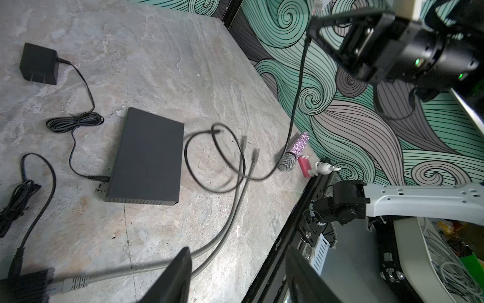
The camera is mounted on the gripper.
(1) Rotate this picture by 180°. Which side is the thin black power lead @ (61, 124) on relative to the glittery microphone, left or right?
Solution: Right
(2) Which of the black power adapter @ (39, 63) or the thin black power lead leaves more empty space between itself and the top of the image?
Solution: The thin black power lead
(3) If a flash went off at the camera, which object would its light reach first, the glittery microphone or the thin black power lead?
Solution: The thin black power lead
(4) Knock the glittery microphone into the thin black power lead: which way does the thin black power lead go on camera, right or left?
Solution: Left
(5) If this photo were rotated 90 degrees counterclockwise, would the black power adapter end up nearer the top or bottom?
Solution: Bottom
(6) Does the glittery microphone fall short of being as close to the camera as the thin black power lead?
Solution: Yes
